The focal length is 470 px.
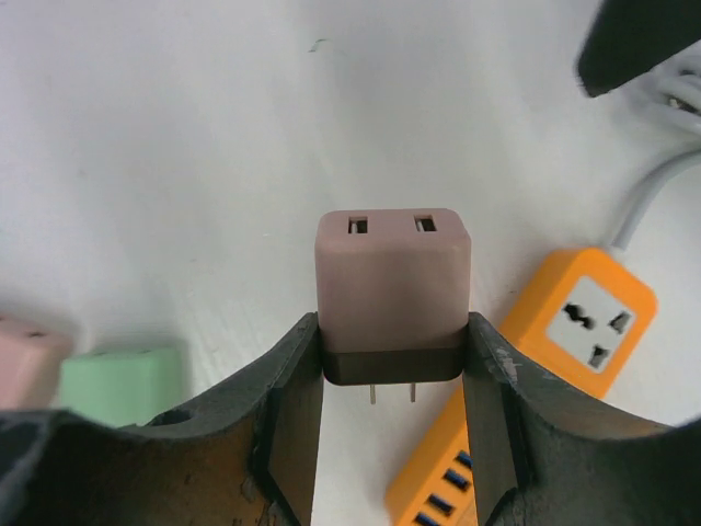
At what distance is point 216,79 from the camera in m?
0.232

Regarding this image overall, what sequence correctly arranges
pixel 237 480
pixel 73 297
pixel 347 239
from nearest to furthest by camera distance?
pixel 237 480
pixel 347 239
pixel 73 297

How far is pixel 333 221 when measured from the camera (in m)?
0.128

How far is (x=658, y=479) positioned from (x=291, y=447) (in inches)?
2.66

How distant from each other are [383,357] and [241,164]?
0.139 m

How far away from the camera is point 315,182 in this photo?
0.760 ft

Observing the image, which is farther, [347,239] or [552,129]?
[552,129]

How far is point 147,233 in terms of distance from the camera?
0.747 feet

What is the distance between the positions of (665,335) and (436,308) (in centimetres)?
18.8

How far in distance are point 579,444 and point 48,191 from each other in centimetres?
24.4

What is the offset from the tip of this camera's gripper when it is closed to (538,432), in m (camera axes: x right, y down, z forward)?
(0.012, 0.005, -0.084)

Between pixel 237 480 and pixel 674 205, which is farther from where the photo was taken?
pixel 674 205

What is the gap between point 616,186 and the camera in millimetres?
238

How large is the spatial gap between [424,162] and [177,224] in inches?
4.76

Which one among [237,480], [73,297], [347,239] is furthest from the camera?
[73,297]

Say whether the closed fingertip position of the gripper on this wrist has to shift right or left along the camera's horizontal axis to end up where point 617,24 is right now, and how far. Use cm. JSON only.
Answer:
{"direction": "right", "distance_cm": 5.9}

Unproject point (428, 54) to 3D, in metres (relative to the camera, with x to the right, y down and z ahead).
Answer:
(0.040, -0.106, 0.237)

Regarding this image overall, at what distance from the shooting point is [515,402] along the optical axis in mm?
79

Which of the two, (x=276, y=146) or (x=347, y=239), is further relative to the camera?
(x=276, y=146)

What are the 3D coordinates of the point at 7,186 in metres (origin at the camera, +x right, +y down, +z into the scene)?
(-0.151, -0.034, 0.226)

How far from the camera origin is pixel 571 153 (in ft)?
0.780

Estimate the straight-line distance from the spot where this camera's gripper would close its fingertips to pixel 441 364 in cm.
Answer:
2.4

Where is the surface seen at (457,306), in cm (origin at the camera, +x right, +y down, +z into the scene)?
(2.8, 1.1, 12.2)

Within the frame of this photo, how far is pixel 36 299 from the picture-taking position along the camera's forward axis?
0.737ft

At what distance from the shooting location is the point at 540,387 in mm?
84

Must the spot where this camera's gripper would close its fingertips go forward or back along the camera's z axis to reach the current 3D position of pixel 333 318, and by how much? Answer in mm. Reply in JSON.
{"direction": "back", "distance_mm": 24}

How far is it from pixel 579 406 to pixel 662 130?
233 mm
